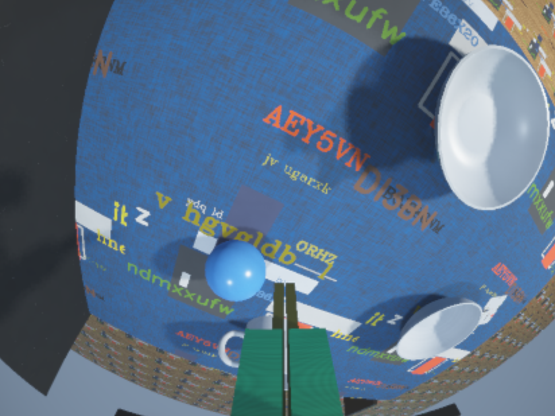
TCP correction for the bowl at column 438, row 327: right by 11.1 in; down by 8.2 in
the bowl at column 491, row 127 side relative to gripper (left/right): right
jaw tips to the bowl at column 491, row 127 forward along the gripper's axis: 3.4 in
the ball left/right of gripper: left
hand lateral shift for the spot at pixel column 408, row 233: right by 5.8 in
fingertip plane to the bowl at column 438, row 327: 6.2 in
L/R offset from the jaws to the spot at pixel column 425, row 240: right by 6.9 in
